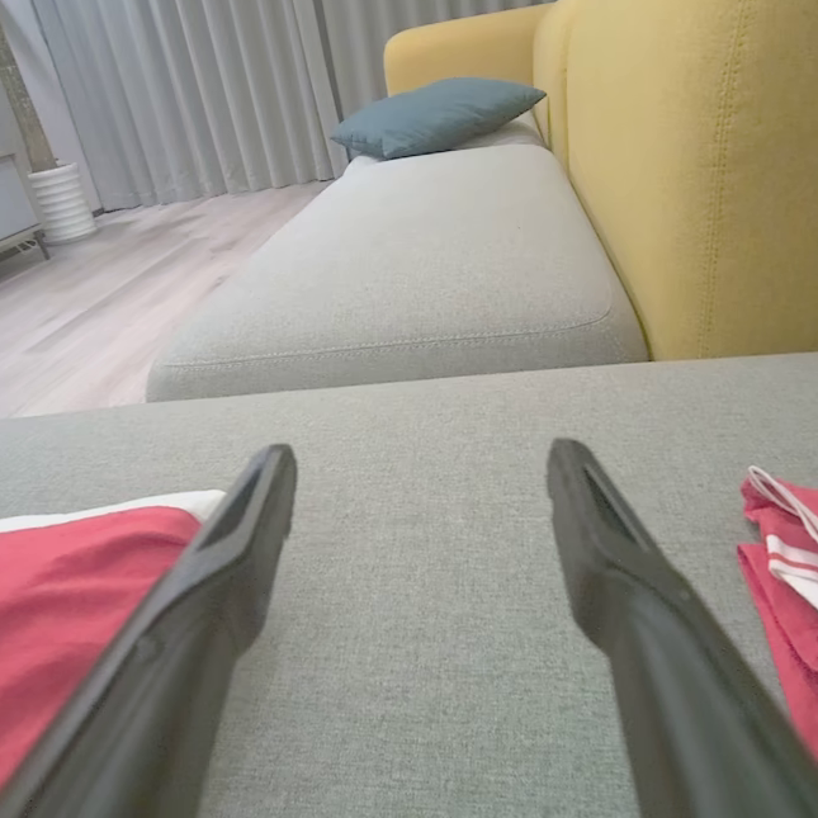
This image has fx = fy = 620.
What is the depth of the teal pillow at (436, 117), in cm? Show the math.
Real size ≈ 52.6 cm
Endpoints: (347, 147), (529, 86)
Apparent size = √((529 - 347)² + (147 - 86)²) = 192 px
Depth = focal length × real size / apparent size = 620 × 52.6 / 192 = 169.9 cm
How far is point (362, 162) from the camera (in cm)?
175.3
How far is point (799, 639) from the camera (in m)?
0.216
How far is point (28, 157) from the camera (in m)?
3.181
